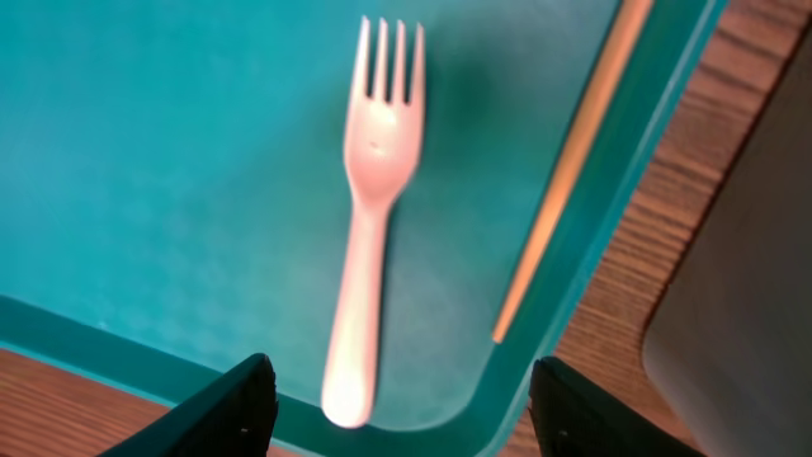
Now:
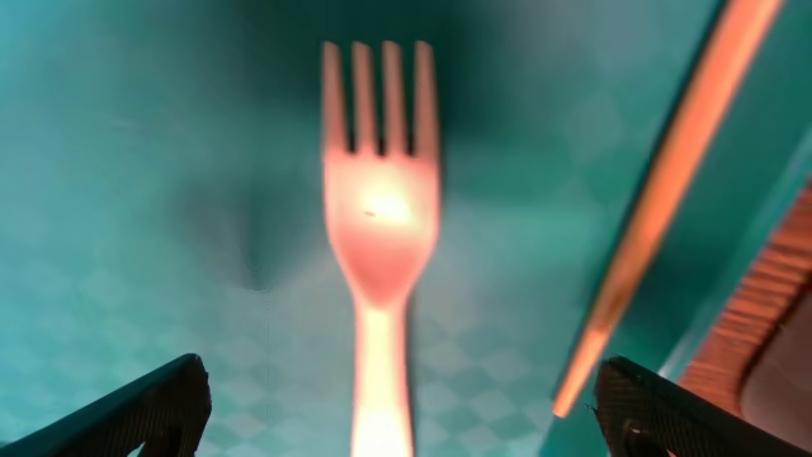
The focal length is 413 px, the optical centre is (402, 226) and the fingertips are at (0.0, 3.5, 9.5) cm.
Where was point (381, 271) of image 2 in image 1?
[375, 186]
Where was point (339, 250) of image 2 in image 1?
[349, 168]
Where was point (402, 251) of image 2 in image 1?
[391, 174]
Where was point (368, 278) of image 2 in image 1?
[365, 190]
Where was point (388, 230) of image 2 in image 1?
[384, 157]
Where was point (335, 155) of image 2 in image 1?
[357, 96]
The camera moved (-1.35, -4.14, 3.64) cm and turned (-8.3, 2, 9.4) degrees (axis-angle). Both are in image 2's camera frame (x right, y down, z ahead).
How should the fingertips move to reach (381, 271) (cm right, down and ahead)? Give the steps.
Match in image 1: (375, 186)
Lens distortion: small
Without the rotation = (375, 186) rotated by (8.3, -2, -9.4) degrees = (348, 131)
Disparity in y = 131 - 271 = -140 px
Pixels from centre = 131 - 226 = -95 px
Depth = (focal length × move down - pixels from centre × move ahead) / disparity = (413 × (-4.14) - (-95) × 3.64) / (-140) = (-1709.82 - (-345.8)) / (-140) = -1364.02 / (-140) = 9.7 cm
Right of the camera = (x - centre x) × depth / focal length = (381 - 402) × 9.7 / 413 = -0.5 cm
Down from the camera = (y - centre y) × depth / focal length = (271 - 226) × 9.7 / 413 = 1.1 cm
Offset = (right, down, depth) - fingertips = (-0.5, 1.1, 9.7) - (0.0, 3.5, 9.5) = (-0.5, -2.4, 0.2) cm
Would the fingertips close on that exact spot? no
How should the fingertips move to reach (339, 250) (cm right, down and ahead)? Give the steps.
Match in image 1: (349, 168)
Lens distortion: small
Without the rotation = (349, 168) rotated by (8.3, -2, -9.4) degrees = (318, 116)
Disparity in y = 116 - 250 = -134 px
Pixels from centre = 116 - 226 = -110 px
Depth = (focal length × move down - pixels from centre × move ahead) / disparity = (413 × (-4.14) - (-110) × 3.64) / (-134) = (-1709.82 - (-400.4)) / (-134) = -1309.42 / (-134) = 9.8 cm
Right of the camera = (x - centre x) × depth / focal length = (339 - 402) × 9.8 / 413 = -1.5 cm
Down from the camera = (y - centre y) × depth / focal length = (250 - 226) × 9.8 / 413 = 0.6 cm
Offset = (right, down, depth) - fingertips = (-1.5, 0.6, 9.8) - (0.0, 3.5, 9.5) = (-1.5, -2.9, 0.3) cm
Would the fingertips close on that exact spot? no
